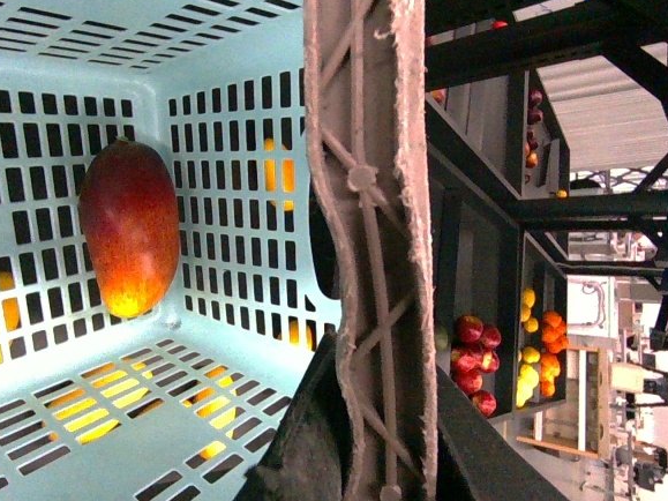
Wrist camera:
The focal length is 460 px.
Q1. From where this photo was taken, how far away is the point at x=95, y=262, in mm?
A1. About 300 millimetres from the camera.

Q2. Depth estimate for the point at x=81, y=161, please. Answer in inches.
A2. 11.9 inches.

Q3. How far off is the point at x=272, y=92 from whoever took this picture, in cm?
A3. 28.4 centimetres, roughly.

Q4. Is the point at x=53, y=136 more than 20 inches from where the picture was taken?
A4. no

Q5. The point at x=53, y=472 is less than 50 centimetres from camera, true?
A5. yes

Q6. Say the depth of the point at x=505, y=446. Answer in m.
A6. The camera is 0.068 metres from the point at x=505, y=446.

